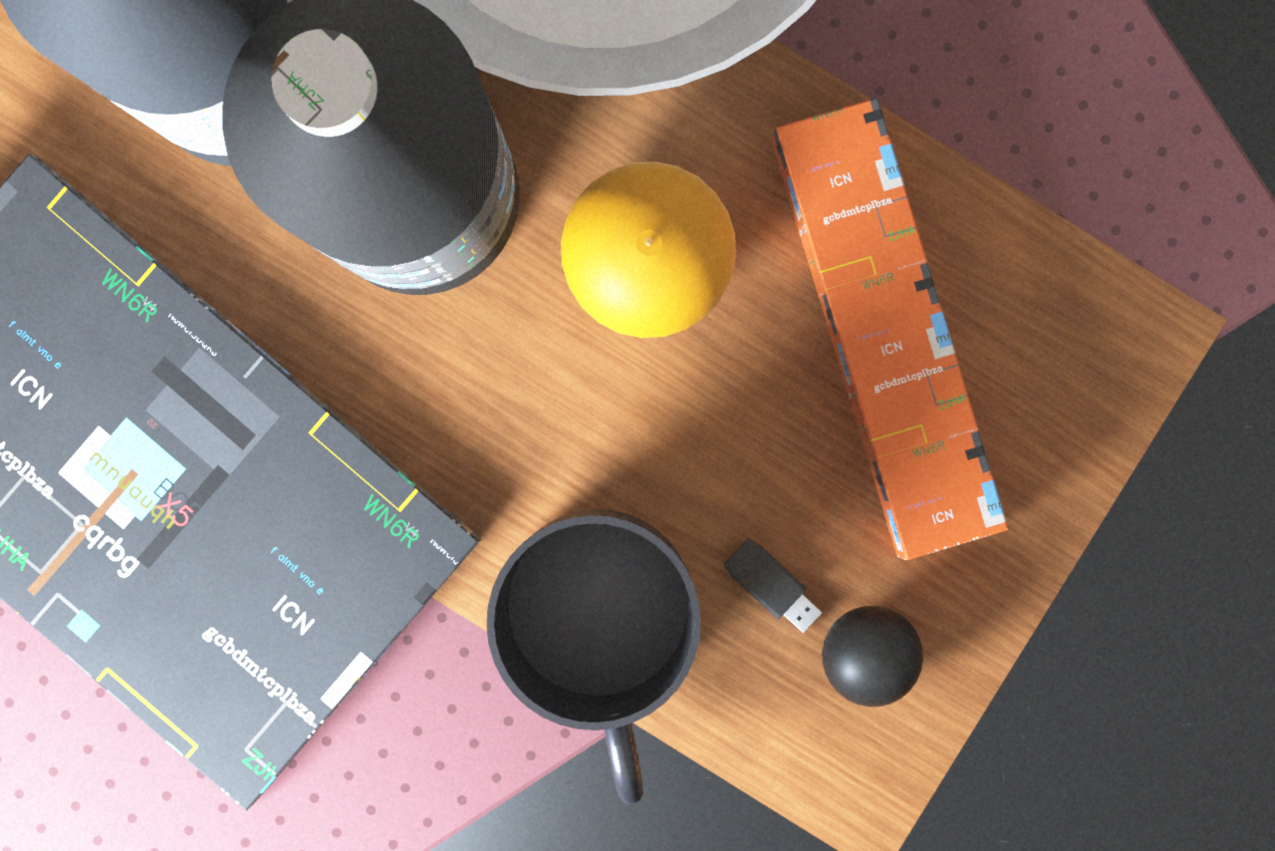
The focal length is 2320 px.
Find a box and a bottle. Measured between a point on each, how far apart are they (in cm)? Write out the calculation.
Box: pixel (888, 330), depth ≈ 96.9 cm
Bottle: pixel (373, 141), depth ≈ 72.8 cm
Offset in the image plane ≈ 19.4 cm
Depth offset = 96.9 - 72.8 = 24.1 cm
Distance = sqrt(offset in the image plane^2 + depth offset^2) = sqrt(19.4^2 + 24.1^2) = 30.9 cm
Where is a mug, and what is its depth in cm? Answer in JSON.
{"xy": [596, 628], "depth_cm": 100.1}
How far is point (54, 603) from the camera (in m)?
0.984
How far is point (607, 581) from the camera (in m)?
1.002
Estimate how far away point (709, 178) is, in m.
1.008
